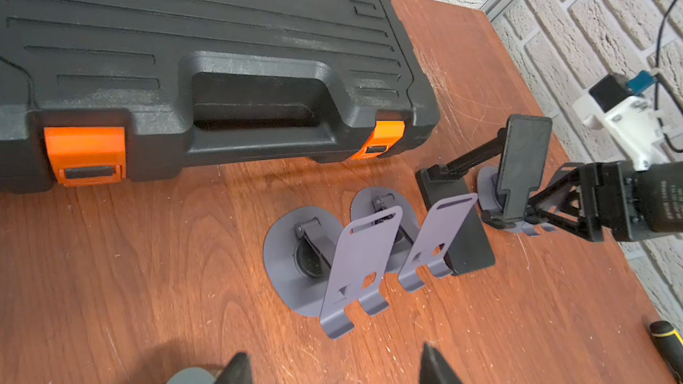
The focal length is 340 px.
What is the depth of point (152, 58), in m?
0.214
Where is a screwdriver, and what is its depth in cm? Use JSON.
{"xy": [668, 339], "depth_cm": 47.8}
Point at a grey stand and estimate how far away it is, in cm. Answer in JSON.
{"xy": [371, 199], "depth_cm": 34.6}
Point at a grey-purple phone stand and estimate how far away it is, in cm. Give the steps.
Location: (317, 272)
Edges: (332, 215), (333, 338)
Apparent span = √((333 − 332)² + (338 − 215)²) = 123 px
True span ≈ 10.4 cm
Distance from the camera = focal length × true span ÷ apparent span = 340 × 10.4 ÷ 123 = 28.7 cm
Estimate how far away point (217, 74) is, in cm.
23.8
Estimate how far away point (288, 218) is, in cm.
29.8
